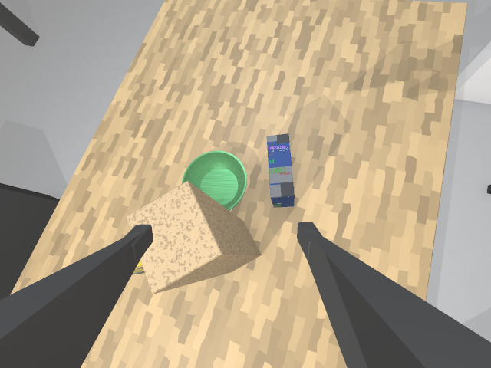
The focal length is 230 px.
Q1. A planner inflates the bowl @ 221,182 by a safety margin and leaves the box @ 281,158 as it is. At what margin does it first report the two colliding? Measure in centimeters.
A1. 4.3 cm

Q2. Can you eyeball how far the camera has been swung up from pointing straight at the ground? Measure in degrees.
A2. 20°

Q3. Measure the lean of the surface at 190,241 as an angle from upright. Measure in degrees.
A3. 90°

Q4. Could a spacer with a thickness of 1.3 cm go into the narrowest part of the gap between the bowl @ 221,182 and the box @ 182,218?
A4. yes

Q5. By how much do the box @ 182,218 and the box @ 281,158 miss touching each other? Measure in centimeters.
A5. 6.1 cm

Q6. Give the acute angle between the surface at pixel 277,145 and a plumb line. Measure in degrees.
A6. 90°

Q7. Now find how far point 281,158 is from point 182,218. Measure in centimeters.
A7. 22.2 cm

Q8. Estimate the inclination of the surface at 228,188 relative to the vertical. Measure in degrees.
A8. 90°

